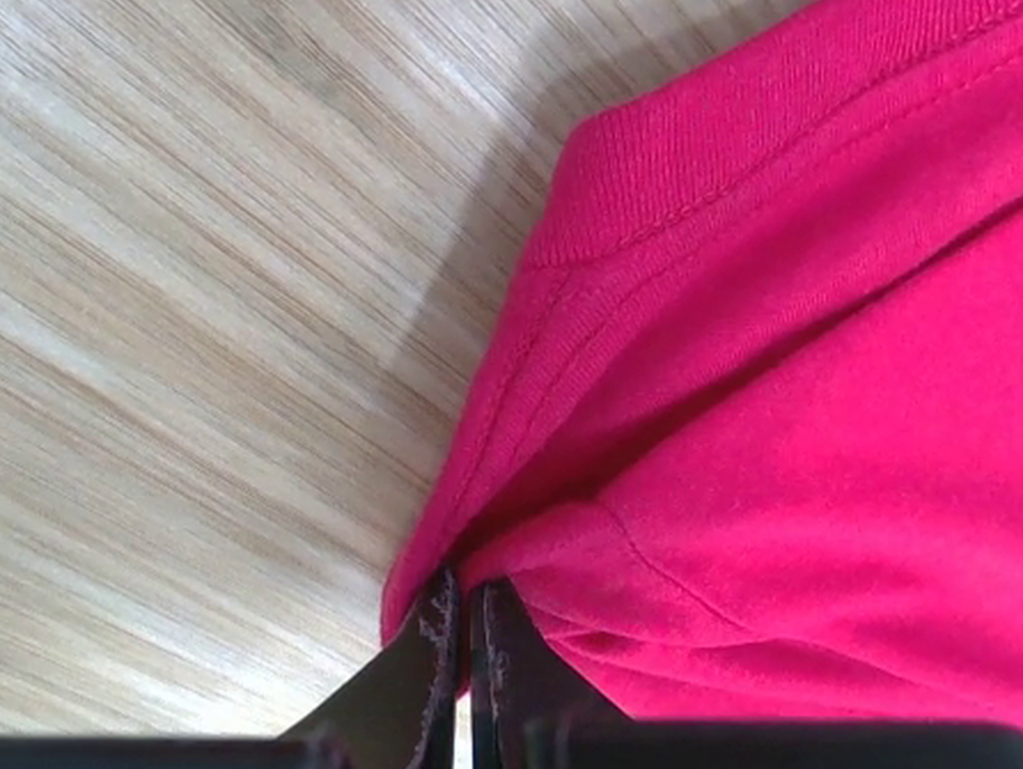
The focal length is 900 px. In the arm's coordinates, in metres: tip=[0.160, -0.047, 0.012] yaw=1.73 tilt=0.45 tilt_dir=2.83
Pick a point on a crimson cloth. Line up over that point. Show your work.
Crimson cloth: pixel (842, 425)
Going straight down, the gripper lands at: (465, 579)
Error right in the image ≈ 0.063 m
Error up in the image ≈ 0.025 m
Image right, in the arm's axes = (cos(yaw), sin(yaw)) = (cos(1.73), sin(1.73)) = (-0.159, 0.987)
Image up, in the arm's axes = (-sin(yaw), cos(yaw)) = (-0.987, -0.159)
Move = error right × image right + error up × image up = 0.063 × (-0.159, 0.987) + 0.025 × (-0.987, -0.159) = (-0.035, 0.058) m
New position = tip + move = (0.160, -0.047) + (-0.035, 0.058) = (0.125, 0.011) m
Length of the move = √((-0.035)² + 0.058²) = 0.068 m
Already lined up (within 0.02 m)? 0.068 ≥ 0.02, so no
